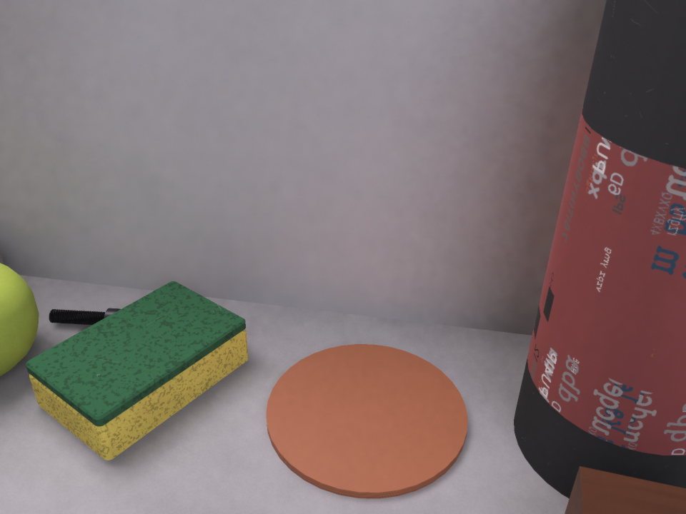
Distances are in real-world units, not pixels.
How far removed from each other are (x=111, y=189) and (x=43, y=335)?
0.090m

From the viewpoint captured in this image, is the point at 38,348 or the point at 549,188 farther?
the point at 38,348

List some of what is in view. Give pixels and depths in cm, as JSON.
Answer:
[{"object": "coaster", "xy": [366, 421], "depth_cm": 31.0}]

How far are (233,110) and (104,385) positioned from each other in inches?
5.77

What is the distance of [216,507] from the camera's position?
0.273 metres

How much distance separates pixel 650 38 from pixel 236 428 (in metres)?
0.235

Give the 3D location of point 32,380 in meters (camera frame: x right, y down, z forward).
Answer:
(-0.146, 0.058, 0.306)

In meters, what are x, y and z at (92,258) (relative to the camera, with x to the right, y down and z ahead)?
(-0.152, 0.001, 0.398)

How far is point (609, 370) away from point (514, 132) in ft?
0.412

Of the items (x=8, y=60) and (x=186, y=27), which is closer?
(x=186, y=27)

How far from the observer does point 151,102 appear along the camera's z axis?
0.336 meters

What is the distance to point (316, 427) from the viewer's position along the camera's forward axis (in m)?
0.306

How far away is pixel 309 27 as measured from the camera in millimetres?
303

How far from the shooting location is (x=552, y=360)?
264mm

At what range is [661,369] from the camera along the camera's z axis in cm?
23.0

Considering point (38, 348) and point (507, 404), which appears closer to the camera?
point (507, 404)

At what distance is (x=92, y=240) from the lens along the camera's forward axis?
1.281ft

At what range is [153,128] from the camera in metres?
0.344
